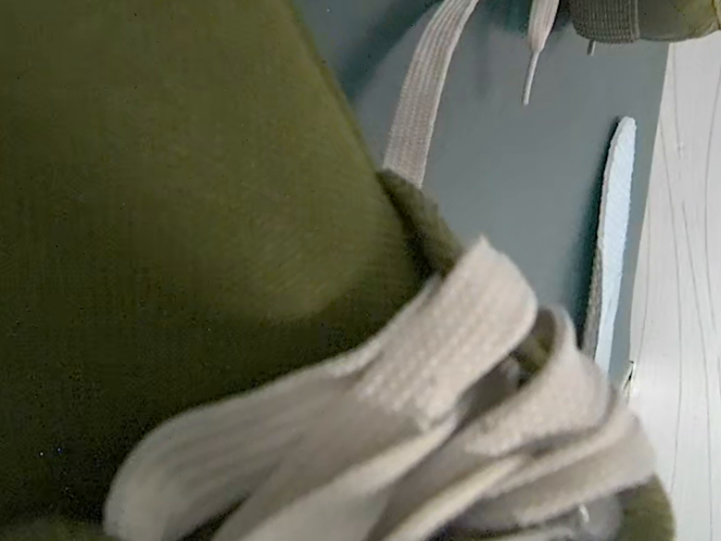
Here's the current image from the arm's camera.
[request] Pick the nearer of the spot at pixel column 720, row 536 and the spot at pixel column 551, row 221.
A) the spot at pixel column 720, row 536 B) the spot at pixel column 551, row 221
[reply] B)
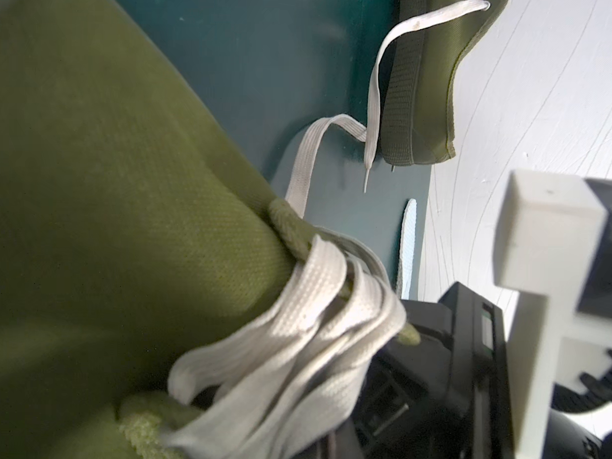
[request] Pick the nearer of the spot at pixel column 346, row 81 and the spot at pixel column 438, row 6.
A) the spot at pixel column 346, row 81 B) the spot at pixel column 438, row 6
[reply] A)
